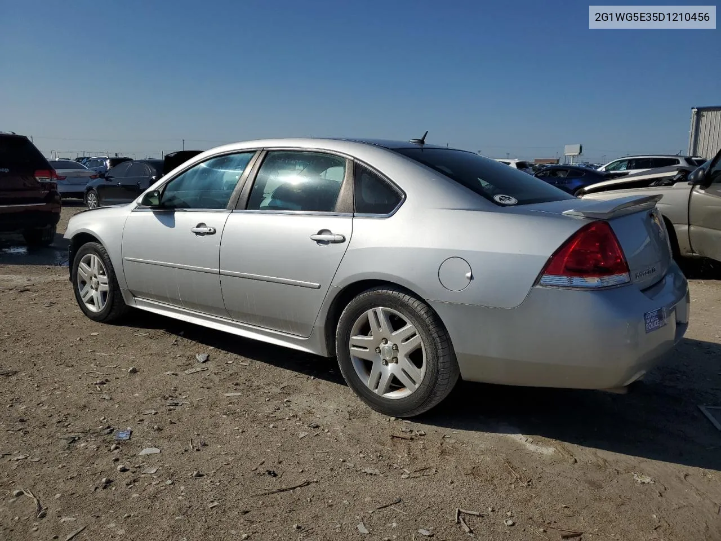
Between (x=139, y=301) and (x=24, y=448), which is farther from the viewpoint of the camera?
(x=139, y=301)

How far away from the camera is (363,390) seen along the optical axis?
11.5ft

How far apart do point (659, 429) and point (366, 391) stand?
5.23 ft

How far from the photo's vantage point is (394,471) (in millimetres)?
2881

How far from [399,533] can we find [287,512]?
464 mm

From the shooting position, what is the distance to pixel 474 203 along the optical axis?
10.5ft

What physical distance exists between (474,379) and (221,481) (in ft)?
4.29

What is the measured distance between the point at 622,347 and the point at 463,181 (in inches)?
47.7

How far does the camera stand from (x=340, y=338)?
11.6 feet

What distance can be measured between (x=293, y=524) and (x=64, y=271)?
6628 millimetres

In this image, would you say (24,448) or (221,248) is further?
(221,248)

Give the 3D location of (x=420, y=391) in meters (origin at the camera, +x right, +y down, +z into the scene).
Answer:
(0.31, 0.63, 3.26)

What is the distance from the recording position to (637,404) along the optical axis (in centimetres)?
371

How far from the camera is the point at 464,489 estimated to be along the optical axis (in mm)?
2734

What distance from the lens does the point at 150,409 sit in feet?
11.6

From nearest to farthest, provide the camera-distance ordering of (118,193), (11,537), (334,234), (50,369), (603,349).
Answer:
(11,537), (603,349), (334,234), (50,369), (118,193)

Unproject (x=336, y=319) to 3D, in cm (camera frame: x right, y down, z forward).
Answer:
(-14, 28, 365)

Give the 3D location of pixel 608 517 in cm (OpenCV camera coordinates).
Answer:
(101, 100, 254)

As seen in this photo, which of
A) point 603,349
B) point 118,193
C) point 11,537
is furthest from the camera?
point 118,193

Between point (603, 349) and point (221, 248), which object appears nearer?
point (603, 349)

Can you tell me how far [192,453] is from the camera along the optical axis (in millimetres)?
3016

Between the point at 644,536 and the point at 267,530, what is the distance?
1.45 m

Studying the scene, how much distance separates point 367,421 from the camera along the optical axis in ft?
11.3
